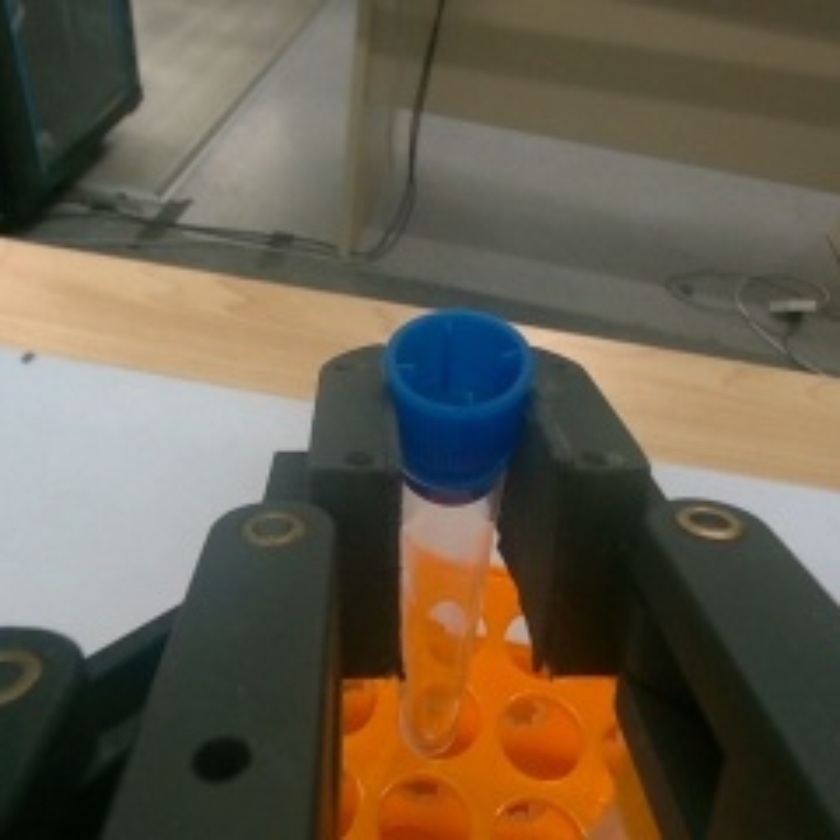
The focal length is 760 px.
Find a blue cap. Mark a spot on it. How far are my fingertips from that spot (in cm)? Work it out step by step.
Where the fingertips would meet: pixel (451, 464), depth: about 11.2 cm
Blue cap: pixel (460, 365), depth: about 9.6 cm
Ahead = object depth - fingertip depth = 9.6 - 11.2 = -1.6 cm
Right of the fingertips: about 0.0 cm
Down from the fingertips: about -1.3 cm
Distance = sqrt(ahead^2 + right^2 + down^2) = sqrt((-1.6)^2 + 0.0^2 + (-1.3)^2) = 2.1 cm
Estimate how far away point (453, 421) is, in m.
0.086
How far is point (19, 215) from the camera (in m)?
1.389
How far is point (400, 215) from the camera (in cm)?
161.1
